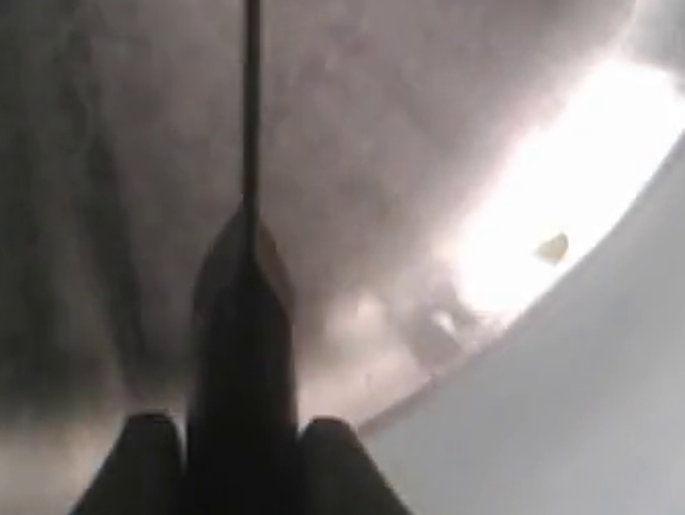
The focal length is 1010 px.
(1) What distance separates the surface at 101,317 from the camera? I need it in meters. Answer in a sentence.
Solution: The depth of the surface at 101,317 is 0.182 m.
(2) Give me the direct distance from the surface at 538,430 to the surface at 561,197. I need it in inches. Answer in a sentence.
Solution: The segment joining the surface at 538,430 and the surface at 561,197 has a length of 2.0 in.
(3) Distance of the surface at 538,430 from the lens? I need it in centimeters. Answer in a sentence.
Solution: The surface at 538,430 sits 21.4 cm from the camera.
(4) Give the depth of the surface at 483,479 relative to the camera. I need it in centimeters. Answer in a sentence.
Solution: In this image, the depth of the surface at 483,479 is roughly 21.2 cm.
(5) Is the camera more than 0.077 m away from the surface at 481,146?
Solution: Yep
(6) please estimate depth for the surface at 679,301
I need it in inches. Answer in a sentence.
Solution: The depth of the surface at 679,301 is 8.5 in.
